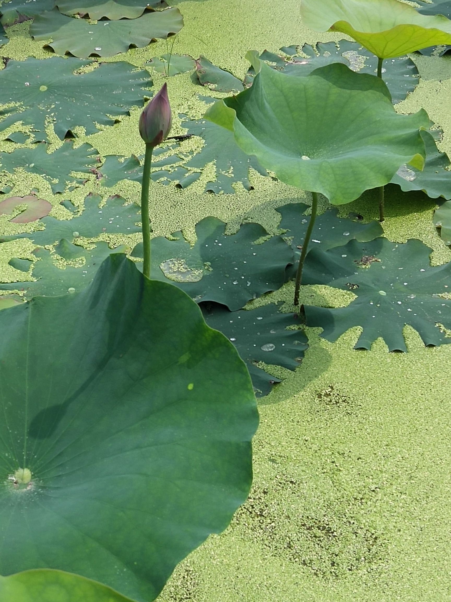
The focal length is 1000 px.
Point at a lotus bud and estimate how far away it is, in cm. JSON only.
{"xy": [156, 119], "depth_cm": 155.3}
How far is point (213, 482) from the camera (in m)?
1.377
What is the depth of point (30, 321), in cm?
153.5
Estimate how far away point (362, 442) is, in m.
1.700
